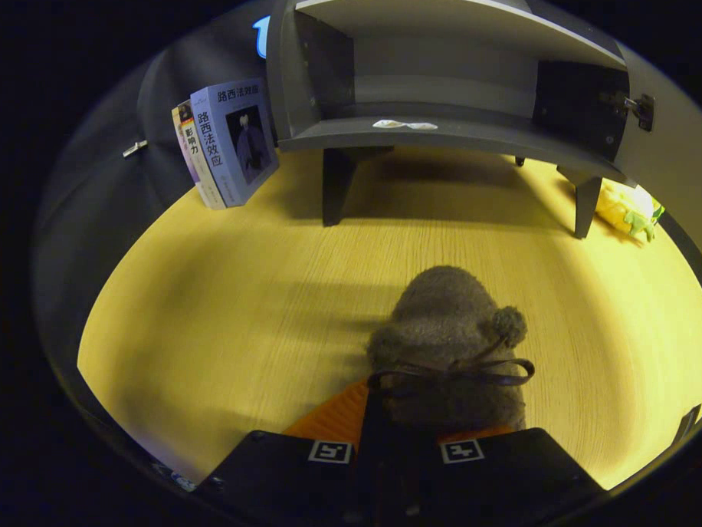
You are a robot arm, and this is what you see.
Which is the closer of the two, the surface at (594, 192) or the surface at (204, 220)? Tell me briefly.
=> The nearer one is the surface at (594, 192).
closest to cam between the surface at (395, 439) and the surface at (323, 381)? Tell me briefly.
=> Going with the surface at (395, 439).
The small white scrap located at (394, 123) — depth? Tell me briefly.
=> It's about 19 cm away.
Distance of the surface at (257, 317) from the lens? Tell me briefly.
=> Estimated at 21 cm.
